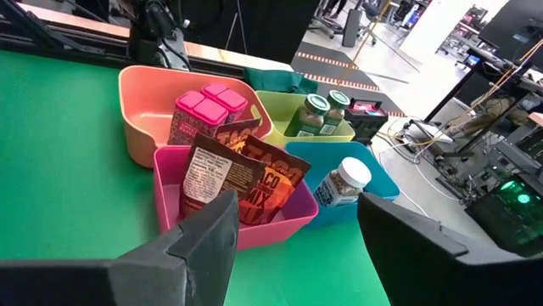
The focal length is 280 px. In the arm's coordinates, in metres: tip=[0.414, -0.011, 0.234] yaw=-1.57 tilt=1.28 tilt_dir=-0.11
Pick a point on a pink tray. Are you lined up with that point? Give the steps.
Pink tray: pixel (271, 224)
Where the gripper would land, going straight down: below the image
Error right in the image ~ 0.045 m
Error up in the image ~ 0.118 m
Image right, in the arm's axes = (cos(yaw), sin(yaw)) = (cos(-1.57), sin(-1.57)) = (0.001, -1.000)
Image up, in the arm's axes = (-sin(yaw), cos(yaw)) = (1.000, 0.001)
Move = error right * image right + error up * image up = 0.045 * (0.001, -1.000) + 0.118 * (1.000, 0.001) = (0.118, -0.045) m
Target = tip + move = (0.414, -0.011) + (0.118, -0.045) = (0.532, -0.056) m
Distance to move = sqrt(0.118**2 + (-0.045)**2) = 0.126 m
Lined up (within 0.02 m)? 0.126 >= 0.02, so no
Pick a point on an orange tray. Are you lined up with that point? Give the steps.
Orange tray: pixel (140, 94)
Where the gripper would land, going straight down: below the image
Error right in the image ~ -0.166 m
Error up in the image ~ 0.305 m
Image right, in the arm's axes = (cos(yaw), sin(yaw)) = (cos(-1.57), sin(-1.57)) = (0.001, -1.000)
Image up, in the arm's axes = (-sin(yaw), cos(yaw)) = (1.000, 0.001)
Move = error right * image right + error up * image up = -0.166 * (0.001, -1.000) + 0.305 * (1.000, 0.001) = (0.305, 0.166) m
Target = tip + move = (0.414, -0.011) + (0.305, 0.166) = (0.719, 0.155) m
Distance to move = sqrt(0.305**2 + 0.166**2) = 0.347 m
Lined up (within 0.02 m)? 0.347 >= 0.02, so no
